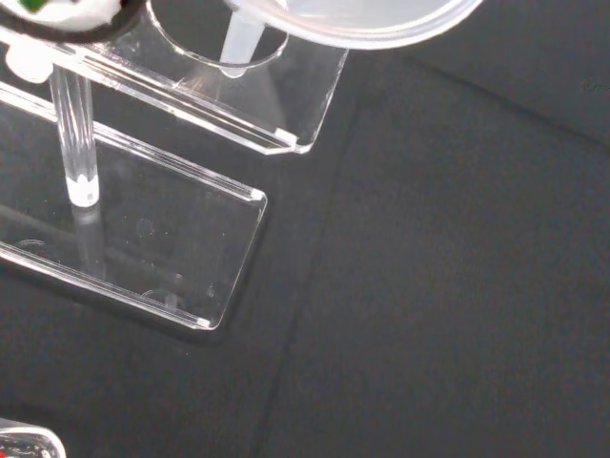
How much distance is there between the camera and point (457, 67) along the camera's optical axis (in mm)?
486

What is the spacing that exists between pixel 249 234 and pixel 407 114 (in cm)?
16.7

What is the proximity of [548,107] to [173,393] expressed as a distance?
1.256 feet

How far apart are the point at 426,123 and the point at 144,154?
214 millimetres

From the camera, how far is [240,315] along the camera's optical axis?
347 millimetres

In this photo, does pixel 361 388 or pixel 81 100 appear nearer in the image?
pixel 81 100

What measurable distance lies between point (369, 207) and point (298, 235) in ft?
0.190

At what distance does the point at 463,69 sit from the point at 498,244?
0.517 ft

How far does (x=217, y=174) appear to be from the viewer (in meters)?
0.380

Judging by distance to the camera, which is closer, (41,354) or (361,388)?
(41,354)

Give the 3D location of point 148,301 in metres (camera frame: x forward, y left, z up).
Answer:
(0.334, 0.091, -0.041)

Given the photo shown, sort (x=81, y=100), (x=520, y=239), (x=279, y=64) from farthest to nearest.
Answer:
(x=520, y=239), (x=81, y=100), (x=279, y=64)

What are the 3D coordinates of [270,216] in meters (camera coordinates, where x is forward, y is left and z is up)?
(0.380, 0.025, 0.009)

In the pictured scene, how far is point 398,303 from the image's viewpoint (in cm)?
38.1

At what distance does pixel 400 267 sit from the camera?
0.393m

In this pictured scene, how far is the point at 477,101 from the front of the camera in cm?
47.6

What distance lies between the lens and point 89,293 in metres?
0.327

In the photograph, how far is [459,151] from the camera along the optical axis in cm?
45.0

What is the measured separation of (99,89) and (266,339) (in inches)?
7.64

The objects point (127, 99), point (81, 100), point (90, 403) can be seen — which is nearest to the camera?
point (81, 100)

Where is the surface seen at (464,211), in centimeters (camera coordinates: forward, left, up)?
(42.8, -11.5, 1.4)

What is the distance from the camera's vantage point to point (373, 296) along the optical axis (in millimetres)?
378
